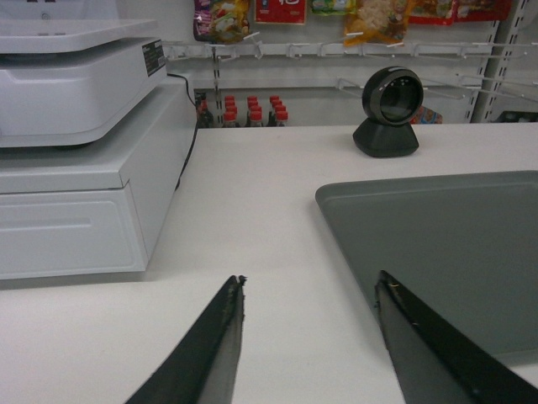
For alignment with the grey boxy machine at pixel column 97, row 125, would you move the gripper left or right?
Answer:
Left, judging by the image.
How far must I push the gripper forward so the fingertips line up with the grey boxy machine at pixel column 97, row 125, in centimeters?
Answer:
17.3 centimeters from the fingertips.
